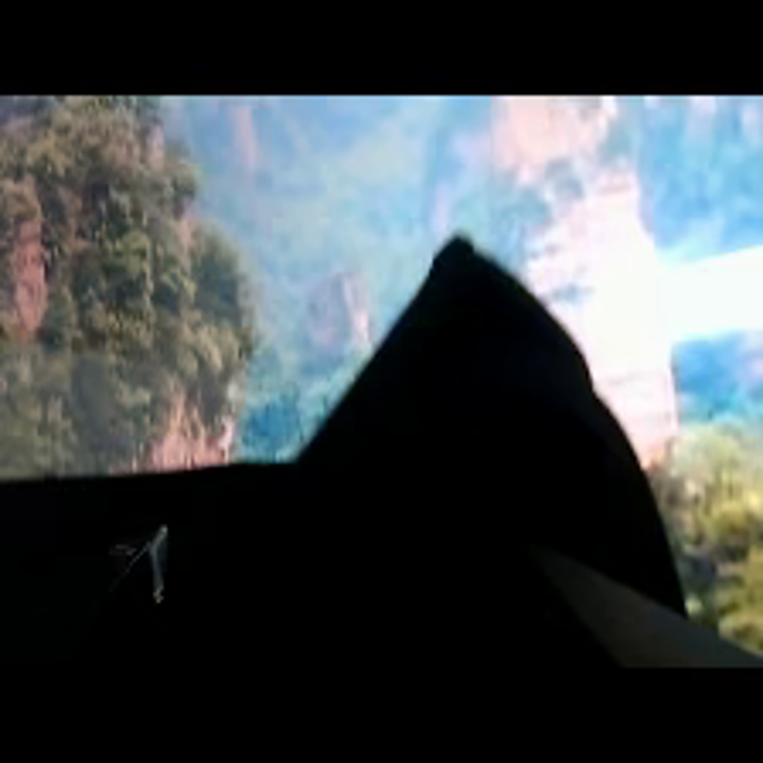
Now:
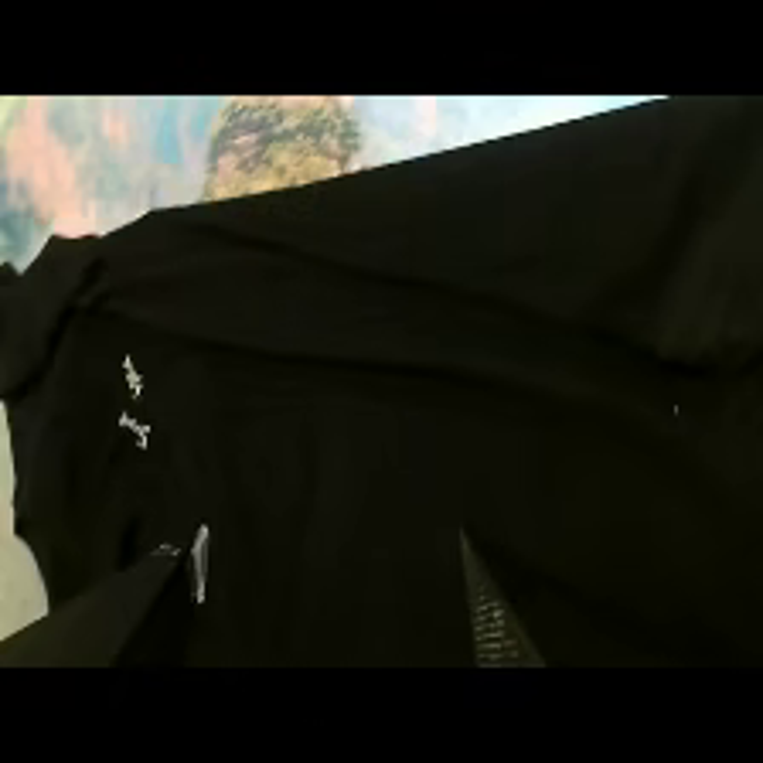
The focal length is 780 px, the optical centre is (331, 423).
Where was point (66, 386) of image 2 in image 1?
out of view
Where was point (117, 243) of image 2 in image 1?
out of view
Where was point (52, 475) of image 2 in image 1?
out of view
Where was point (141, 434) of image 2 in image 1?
out of view
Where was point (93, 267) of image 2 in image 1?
out of view
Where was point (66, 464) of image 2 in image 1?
out of view
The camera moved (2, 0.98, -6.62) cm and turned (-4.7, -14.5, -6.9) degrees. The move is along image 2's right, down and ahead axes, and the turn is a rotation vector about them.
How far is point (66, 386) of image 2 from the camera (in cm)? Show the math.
Match in image 1: out of view, so can't triangulate
Depth ≈ 57.7 cm
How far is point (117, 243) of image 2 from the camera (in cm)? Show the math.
Match in image 1: out of view, so can't triangulate
Depth ≈ 54.5 cm
